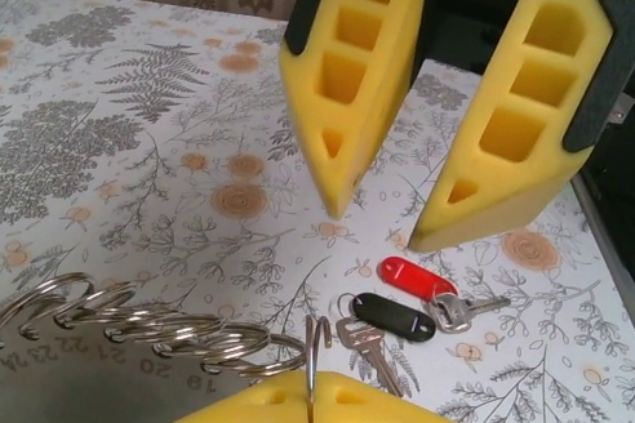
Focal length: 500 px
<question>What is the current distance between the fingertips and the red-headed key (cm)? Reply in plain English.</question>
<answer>The red-headed key sits 22.4 centimeters from the gripper's fingertips.</answer>
